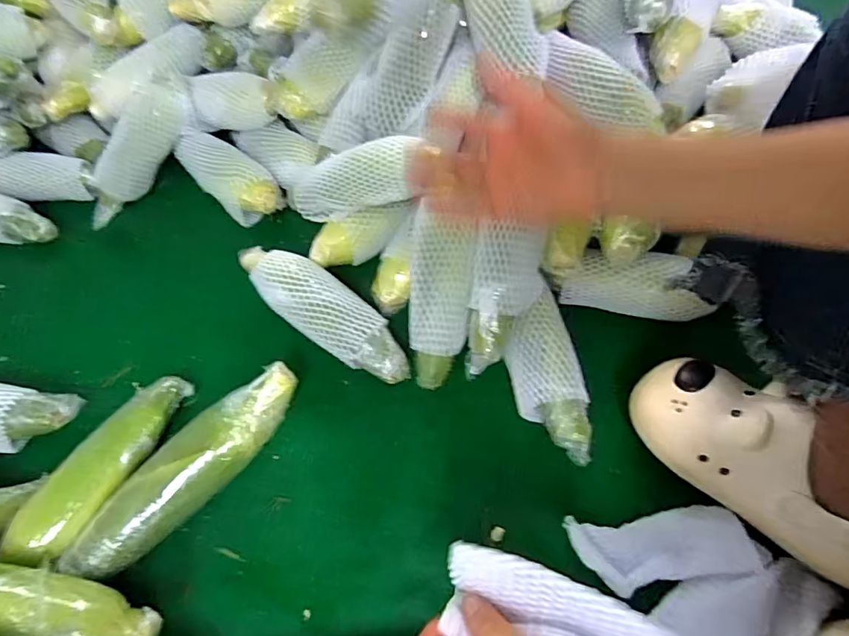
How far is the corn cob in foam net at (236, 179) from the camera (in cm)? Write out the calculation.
Edges: (187, 133), (272, 213)
Real size ≈ 16.9 cm
Size in the image = sqrt((272 - 187)^2 + (213 - 133)^2) = 117 px
Focal length ≈ 500 px
Depth = focal length * real size / size in the image = 500 * 16.9 / 117 = 72.2 cm
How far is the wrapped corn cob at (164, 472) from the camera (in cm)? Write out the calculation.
Edges: (70, 575), (294, 374)
Real size ≈ 29.4 cm
Size in the image = sqrt((294 - 70)^2 + (575 - 374)^2) = 301 px
Depth = focal length * real size / size in the image = 500 * 29.4 / 301 = 48.8 cm
